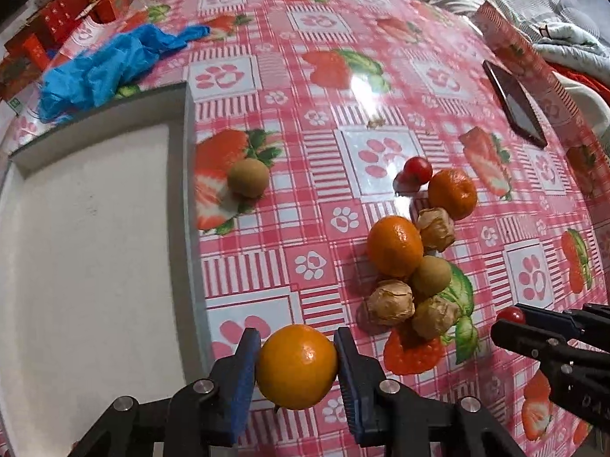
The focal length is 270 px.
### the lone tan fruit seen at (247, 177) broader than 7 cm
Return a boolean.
false

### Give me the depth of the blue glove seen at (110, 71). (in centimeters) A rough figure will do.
~17 cm

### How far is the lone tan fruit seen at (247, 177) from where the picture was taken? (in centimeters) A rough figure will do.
~16 cm

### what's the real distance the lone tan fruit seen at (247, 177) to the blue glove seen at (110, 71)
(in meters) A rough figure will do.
~0.21 m

